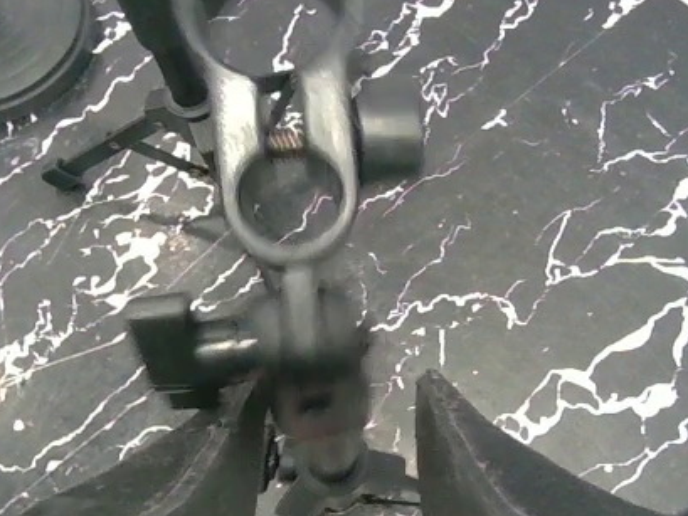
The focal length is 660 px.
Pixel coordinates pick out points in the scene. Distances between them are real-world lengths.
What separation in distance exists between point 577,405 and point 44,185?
295mm

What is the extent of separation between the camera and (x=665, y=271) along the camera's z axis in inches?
12.39

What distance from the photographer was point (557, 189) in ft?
1.101

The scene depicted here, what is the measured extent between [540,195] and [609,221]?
36 millimetres

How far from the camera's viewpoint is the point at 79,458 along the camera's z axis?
0.299m

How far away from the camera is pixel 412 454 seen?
0.289 meters

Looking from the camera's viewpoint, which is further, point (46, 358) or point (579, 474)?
point (46, 358)

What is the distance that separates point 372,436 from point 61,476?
0.144m

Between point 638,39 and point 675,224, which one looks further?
point 638,39

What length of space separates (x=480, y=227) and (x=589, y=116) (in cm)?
8.8

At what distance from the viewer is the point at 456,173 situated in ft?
1.126

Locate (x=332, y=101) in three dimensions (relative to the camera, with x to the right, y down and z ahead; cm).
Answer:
(-0.2, -2.9, 12.5)

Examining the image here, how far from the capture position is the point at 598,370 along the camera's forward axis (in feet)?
0.979

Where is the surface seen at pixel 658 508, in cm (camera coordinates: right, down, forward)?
(13.4, 10.7, 27.3)

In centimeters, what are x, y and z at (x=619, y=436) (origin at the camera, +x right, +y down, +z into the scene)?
(12.2, 7.9, 28.6)

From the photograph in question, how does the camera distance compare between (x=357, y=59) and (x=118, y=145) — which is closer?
(x=118, y=145)

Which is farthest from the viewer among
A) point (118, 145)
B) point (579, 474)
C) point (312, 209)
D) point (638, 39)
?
point (638, 39)

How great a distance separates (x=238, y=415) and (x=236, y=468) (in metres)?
0.012

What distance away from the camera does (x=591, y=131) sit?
34.7cm

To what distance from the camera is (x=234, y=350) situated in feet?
0.393

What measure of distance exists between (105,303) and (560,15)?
0.293m

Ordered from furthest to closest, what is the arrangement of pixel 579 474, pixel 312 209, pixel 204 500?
pixel 312 209 → pixel 579 474 → pixel 204 500

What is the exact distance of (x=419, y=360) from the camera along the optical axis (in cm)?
30.6
